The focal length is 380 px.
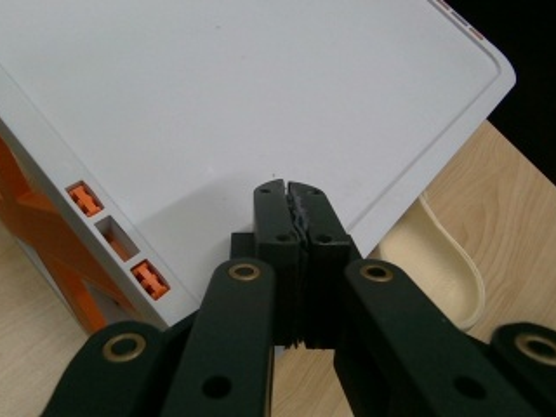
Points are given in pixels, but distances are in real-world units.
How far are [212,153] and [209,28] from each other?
2.35 inches

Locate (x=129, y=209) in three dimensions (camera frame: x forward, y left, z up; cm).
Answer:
(9.8, 4.0, 0.0)

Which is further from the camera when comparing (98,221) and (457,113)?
(457,113)

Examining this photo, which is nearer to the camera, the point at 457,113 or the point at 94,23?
the point at 94,23

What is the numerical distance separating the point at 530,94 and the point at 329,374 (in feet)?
1.71

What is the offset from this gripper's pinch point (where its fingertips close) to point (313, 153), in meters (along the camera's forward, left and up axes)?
(0.024, -0.011, 0.021)

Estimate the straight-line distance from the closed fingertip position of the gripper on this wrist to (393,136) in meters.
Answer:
0.07

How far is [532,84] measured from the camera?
56.4 cm

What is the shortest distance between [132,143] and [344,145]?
0.08m

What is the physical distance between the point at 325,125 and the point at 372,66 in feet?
0.17

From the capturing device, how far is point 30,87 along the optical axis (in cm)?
10.3

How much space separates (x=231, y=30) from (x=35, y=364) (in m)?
0.21

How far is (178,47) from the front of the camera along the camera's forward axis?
0.440 feet

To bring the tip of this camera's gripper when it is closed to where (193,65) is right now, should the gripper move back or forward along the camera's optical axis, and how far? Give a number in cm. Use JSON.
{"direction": "forward", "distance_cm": 2.1}

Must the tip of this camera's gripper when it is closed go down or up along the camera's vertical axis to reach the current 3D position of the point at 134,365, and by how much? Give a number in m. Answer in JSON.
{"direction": "down", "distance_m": 0.020}

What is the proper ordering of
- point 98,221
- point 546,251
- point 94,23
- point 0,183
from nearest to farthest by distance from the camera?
point 98,221 < point 94,23 < point 0,183 < point 546,251

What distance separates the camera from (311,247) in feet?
0.26

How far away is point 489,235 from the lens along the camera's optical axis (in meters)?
0.42

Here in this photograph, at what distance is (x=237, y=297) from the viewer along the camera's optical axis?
0.06m

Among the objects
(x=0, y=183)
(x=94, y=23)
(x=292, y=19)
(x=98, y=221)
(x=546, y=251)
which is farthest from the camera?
(x=546, y=251)

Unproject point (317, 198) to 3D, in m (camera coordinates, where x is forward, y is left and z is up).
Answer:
(0.096, -0.010, 0.002)

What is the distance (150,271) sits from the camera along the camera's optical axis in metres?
0.09

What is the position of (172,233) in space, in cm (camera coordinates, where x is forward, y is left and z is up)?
(10.0, 2.8, -0.7)

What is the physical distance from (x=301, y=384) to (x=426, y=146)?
0.615ft

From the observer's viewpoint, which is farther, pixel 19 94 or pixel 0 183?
pixel 0 183

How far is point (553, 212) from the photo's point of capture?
1.622 ft

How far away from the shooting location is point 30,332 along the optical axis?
0.21 meters
